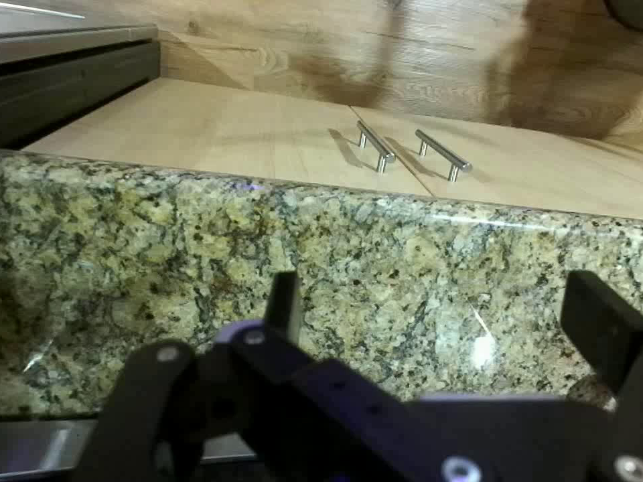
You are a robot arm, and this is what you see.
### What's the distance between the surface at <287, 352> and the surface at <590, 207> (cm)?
54.2 cm

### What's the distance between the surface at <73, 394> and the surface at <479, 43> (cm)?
115.9 cm

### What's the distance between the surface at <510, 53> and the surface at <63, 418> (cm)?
121.9 cm

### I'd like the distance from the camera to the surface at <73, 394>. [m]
0.420 m

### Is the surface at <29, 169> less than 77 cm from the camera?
yes

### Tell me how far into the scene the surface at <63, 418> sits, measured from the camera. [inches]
16.7 in

